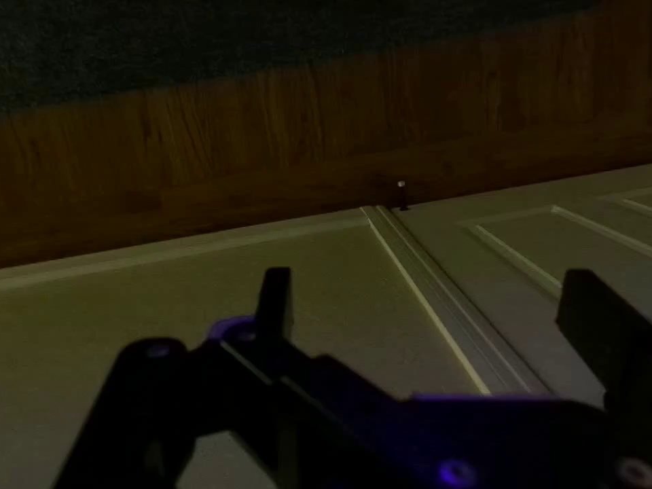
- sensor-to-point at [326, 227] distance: 1155 mm
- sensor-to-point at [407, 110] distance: 1177 mm
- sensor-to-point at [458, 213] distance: 1139 mm
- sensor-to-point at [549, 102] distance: 1213 mm
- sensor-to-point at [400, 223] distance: 1113 mm
